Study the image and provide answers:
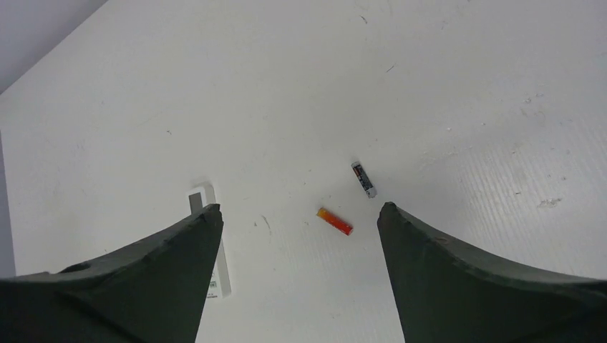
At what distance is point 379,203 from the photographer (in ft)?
1.10

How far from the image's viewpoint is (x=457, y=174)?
0.30 m

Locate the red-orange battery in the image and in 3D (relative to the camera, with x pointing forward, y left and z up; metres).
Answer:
(335, 221), at (0.346, -0.035, -0.053)

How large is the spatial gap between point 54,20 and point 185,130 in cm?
39.1

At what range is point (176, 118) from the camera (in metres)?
0.47

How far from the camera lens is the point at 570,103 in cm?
27.0

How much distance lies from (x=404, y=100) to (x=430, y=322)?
276 millimetres

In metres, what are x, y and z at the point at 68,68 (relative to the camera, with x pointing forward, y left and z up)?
(0.601, 0.463, 0.209)

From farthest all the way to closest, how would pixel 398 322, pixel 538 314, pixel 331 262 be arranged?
pixel 331 262 → pixel 398 322 → pixel 538 314

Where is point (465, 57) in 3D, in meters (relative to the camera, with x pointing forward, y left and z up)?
(0.306, -0.162, 0.117)

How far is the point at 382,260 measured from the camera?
0.33 m

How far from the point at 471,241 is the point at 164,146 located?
43.1 cm

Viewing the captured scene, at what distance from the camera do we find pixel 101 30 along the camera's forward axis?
0.56 meters

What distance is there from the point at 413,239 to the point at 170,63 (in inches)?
19.29

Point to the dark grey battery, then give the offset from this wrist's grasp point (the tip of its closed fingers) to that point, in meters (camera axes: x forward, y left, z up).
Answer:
(364, 179), offset (0.186, -0.067, 0.012)

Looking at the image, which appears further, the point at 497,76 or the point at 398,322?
the point at 398,322

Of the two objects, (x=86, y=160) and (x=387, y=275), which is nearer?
(x=387, y=275)

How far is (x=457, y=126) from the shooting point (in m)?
0.31

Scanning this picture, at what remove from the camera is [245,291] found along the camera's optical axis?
399 mm
